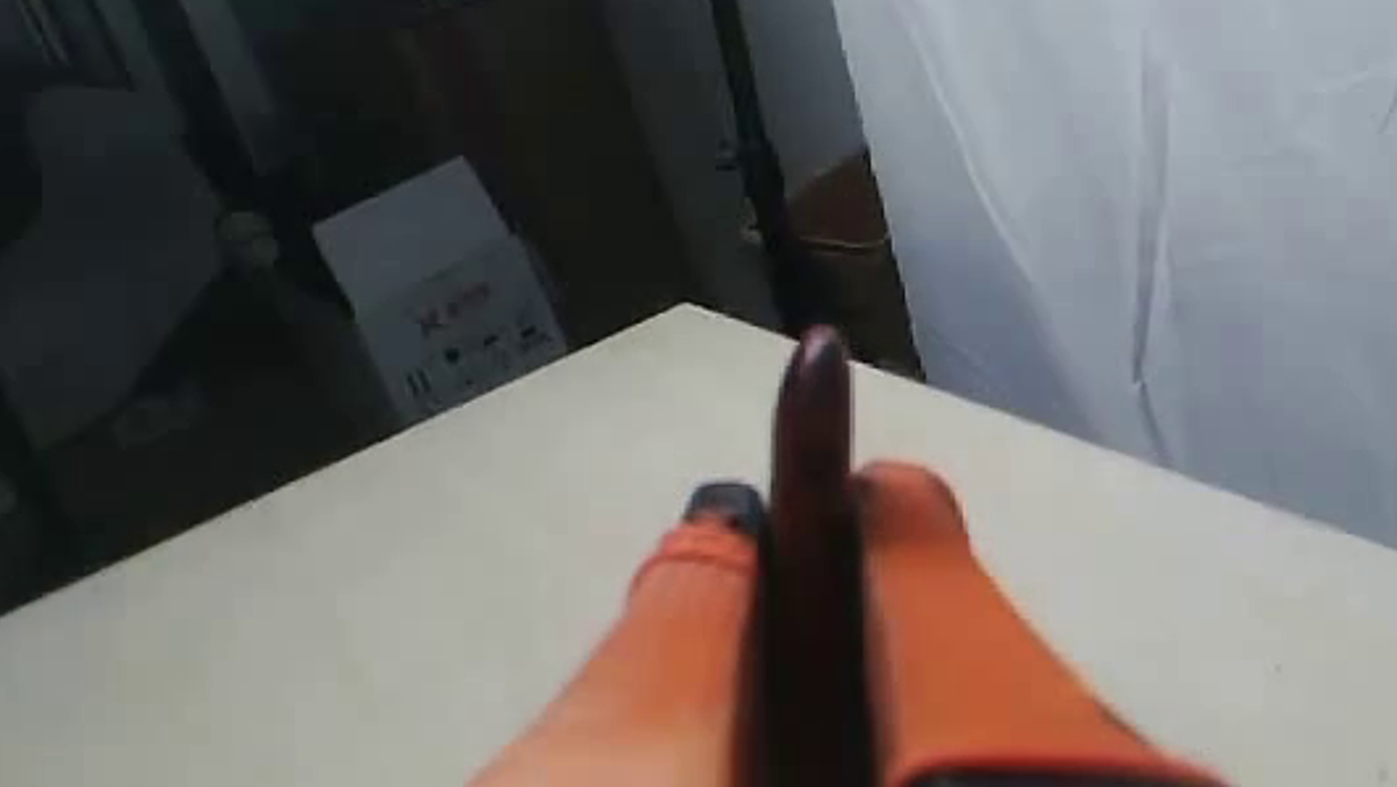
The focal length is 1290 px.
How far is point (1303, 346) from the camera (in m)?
0.588
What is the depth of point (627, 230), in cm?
173.6
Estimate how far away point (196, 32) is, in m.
2.452
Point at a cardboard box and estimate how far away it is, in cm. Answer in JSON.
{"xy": [440, 314], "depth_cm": 148.7}
